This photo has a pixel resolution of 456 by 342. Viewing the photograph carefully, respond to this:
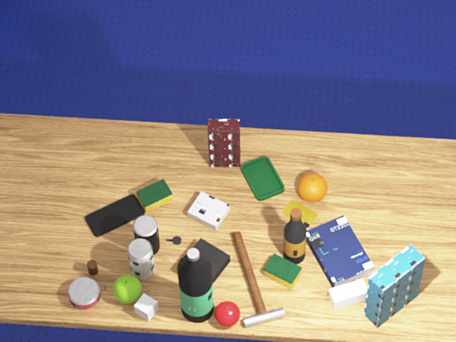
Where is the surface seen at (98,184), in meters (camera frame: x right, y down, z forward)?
(-0.364, 0.037, 4.108)

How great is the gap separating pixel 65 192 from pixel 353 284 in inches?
33.70

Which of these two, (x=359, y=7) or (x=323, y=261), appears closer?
(x=323, y=261)

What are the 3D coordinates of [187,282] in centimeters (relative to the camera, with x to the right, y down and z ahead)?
(-10.2, 28.1, 368.2)

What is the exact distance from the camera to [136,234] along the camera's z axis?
3895 millimetres

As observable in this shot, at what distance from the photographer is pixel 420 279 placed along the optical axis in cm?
381.6

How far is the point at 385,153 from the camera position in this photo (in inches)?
163.11

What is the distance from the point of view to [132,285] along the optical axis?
3864mm

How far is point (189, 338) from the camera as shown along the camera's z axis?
4.800 m

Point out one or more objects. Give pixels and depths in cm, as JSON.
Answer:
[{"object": "bottle", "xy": [295, 238], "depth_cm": 384.2}, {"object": "sponge", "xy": [154, 195], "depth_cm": 404.5}]

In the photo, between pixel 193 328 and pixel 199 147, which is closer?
pixel 193 328

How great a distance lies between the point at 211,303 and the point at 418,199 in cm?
67.7

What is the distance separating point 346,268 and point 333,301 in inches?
4.34

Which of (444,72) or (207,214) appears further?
(444,72)

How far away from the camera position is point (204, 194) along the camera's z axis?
405.0 cm

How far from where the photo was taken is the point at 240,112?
5260mm

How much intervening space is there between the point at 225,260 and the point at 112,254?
31.3 centimetres

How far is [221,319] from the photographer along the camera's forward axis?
3.827 m
